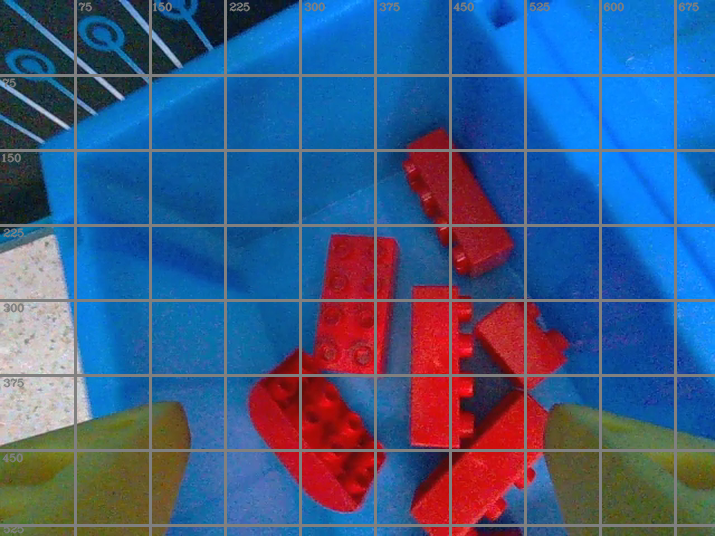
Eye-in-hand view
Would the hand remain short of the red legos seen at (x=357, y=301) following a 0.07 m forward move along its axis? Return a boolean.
true
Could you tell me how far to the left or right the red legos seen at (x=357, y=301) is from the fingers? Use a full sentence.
The sideways correction needed to align the end effector with the red legos seen at (x=357, y=301) is 0.003 m left.
